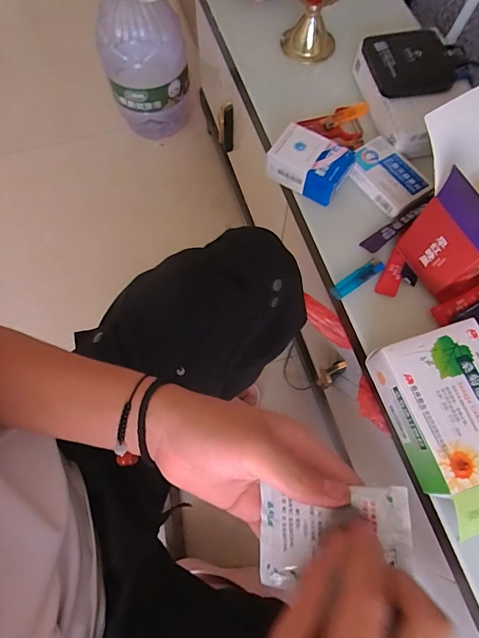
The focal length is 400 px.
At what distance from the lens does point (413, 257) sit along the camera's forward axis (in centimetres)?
49.6

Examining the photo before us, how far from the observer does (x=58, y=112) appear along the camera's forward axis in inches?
48.11

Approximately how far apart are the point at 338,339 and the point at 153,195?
817 millimetres

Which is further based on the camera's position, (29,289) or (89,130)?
(89,130)

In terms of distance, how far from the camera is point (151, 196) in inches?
45.82

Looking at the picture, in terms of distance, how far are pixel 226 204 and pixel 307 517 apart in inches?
38.10

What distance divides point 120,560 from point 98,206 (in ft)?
3.063

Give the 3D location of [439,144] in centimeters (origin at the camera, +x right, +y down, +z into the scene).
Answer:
(19.9, -17.4, 40.2)

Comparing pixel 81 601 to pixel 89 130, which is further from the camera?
pixel 89 130

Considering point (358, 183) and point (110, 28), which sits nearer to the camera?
point (358, 183)

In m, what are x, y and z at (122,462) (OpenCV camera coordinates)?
(-0.081, 0.099, 0.280)

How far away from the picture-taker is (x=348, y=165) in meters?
0.552

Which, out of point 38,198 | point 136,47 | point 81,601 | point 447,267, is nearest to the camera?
point 81,601

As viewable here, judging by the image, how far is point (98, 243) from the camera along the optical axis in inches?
41.75

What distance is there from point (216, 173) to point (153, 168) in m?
0.194

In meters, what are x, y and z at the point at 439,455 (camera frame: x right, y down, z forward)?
(0.191, 0.130, 0.386)

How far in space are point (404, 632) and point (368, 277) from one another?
409 millimetres

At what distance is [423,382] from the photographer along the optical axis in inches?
16.26

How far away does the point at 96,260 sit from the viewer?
103.8 centimetres

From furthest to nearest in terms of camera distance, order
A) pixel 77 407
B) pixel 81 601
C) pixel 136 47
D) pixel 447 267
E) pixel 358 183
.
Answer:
1. pixel 136 47
2. pixel 358 183
3. pixel 447 267
4. pixel 81 601
5. pixel 77 407

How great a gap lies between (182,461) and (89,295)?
0.861m

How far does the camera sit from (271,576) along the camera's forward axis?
0.804 ft

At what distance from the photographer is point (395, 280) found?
518 millimetres
